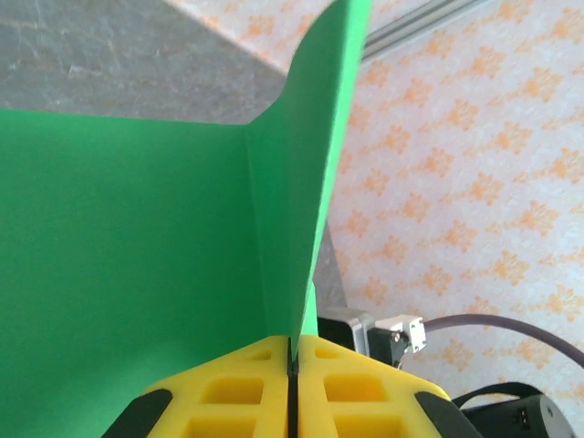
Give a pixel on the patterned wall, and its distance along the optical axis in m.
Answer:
(457,182), 0.656 m

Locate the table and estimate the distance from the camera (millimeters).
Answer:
[109,55], 376 millimeters

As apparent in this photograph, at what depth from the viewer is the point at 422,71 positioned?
0.686 m

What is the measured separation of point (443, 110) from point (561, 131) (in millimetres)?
187

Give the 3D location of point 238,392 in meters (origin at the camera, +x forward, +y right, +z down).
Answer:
(0.071, -0.010, 0.034)

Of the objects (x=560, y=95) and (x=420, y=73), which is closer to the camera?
(x=560, y=95)

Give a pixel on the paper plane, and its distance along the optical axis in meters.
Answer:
[119, 274], 0.122 meters

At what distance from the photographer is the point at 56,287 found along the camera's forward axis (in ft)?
0.369

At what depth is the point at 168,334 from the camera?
125 mm

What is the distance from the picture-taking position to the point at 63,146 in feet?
0.397

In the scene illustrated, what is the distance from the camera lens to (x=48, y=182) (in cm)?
11.7

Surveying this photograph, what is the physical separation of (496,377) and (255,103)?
2.065ft

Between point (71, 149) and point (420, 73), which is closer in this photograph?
point (71, 149)

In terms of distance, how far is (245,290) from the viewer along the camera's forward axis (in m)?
0.143

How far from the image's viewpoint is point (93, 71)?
354mm

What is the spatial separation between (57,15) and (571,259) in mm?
754

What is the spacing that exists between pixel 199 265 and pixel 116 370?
0.044 m

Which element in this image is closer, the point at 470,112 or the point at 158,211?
the point at 158,211

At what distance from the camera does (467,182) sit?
0.646 metres

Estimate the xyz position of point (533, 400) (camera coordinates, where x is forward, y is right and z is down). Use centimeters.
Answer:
(22.0, 15.2, 11.1)
